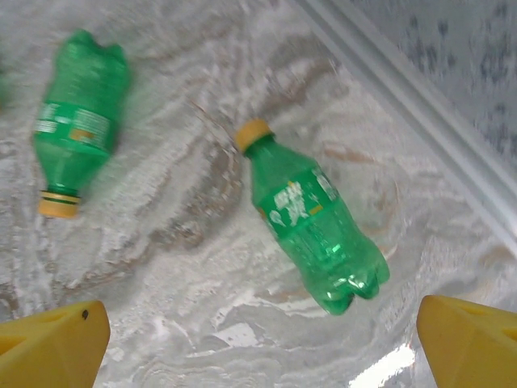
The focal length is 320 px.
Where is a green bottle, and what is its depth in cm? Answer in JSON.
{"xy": [342, 266], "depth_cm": 21.7}
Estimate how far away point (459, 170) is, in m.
0.276
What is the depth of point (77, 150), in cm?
26.2
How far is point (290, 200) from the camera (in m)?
0.223
